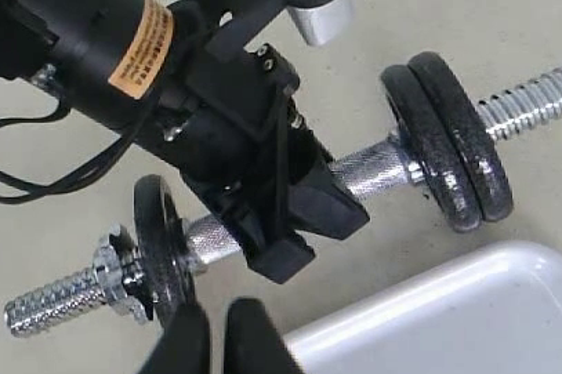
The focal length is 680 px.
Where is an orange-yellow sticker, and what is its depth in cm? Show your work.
Position in the image: (140, 68)
Endpoints: (126, 93), (164, 7)
Size in pixels = sqrt((164 - 126)**2 + (93 - 7)**2) = 94 px
Actual size ~ 3.8 cm
Depth = focal length * actual size / size in pixels = 680 * 3.8 / 94 = 27.5 cm
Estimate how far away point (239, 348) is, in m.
0.10
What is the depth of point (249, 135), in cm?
28.4
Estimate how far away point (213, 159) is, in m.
0.29
